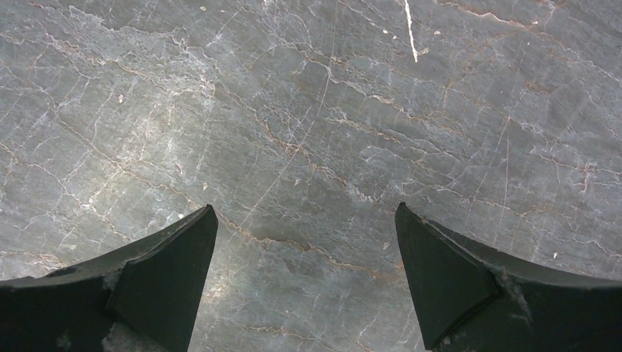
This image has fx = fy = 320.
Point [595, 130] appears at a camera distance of 0.219 m.
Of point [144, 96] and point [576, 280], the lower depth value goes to point [576, 280].
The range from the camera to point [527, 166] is 0.216 m.
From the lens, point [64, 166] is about 0.191 m away.
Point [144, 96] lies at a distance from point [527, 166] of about 0.255 m.
